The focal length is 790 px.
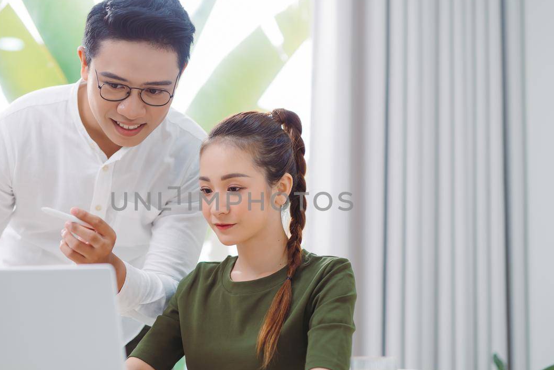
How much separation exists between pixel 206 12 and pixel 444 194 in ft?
3.77

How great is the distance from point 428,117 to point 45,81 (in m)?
1.43

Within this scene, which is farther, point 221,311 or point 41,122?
point 41,122

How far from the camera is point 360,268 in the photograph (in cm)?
302

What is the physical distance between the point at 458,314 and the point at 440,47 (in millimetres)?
1028

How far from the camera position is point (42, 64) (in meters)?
2.80

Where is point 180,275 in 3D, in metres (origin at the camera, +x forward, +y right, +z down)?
(1.76, -0.22, 0.20)

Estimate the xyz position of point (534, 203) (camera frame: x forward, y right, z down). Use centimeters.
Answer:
(310, 99, 7)

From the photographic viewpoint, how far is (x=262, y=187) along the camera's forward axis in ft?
5.03

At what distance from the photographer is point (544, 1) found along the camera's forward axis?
311cm

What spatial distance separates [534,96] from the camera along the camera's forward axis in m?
3.12

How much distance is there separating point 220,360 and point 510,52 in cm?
218

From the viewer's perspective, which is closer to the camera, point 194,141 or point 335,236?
point 194,141

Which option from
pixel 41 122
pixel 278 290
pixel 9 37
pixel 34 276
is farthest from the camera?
pixel 9 37

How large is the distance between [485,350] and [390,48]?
1.20 meters

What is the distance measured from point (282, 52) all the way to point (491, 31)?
2.70 feet

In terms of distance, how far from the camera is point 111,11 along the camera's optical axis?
1595 mm

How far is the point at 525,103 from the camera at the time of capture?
10.4 feet

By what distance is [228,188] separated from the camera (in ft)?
4.93

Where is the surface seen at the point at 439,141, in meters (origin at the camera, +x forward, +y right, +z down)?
(3.10, 0.62, -0.17)

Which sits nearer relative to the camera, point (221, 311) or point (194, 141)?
point (221, 311)

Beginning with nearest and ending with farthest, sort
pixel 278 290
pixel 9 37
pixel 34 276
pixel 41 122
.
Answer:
pixel 34 276 → pixel 278 290 → pixel 41 122 → pixel 9 37

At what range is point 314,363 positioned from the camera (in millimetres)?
1229
